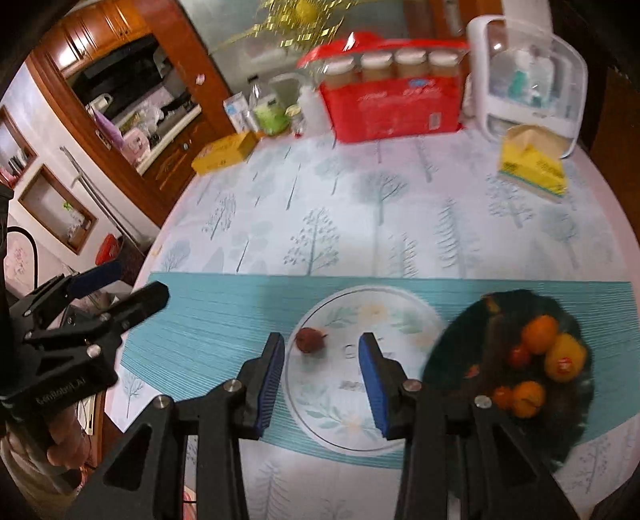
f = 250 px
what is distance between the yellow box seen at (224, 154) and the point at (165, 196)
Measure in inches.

37.1 inches

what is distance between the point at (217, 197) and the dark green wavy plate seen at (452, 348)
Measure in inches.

21.3 inches

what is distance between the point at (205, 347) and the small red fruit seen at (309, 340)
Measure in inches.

6.9 inches

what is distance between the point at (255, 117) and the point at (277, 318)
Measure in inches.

21.0 inches

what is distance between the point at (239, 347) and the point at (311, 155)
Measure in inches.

16.0 inches

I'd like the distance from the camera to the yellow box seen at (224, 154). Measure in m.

0.550 meters

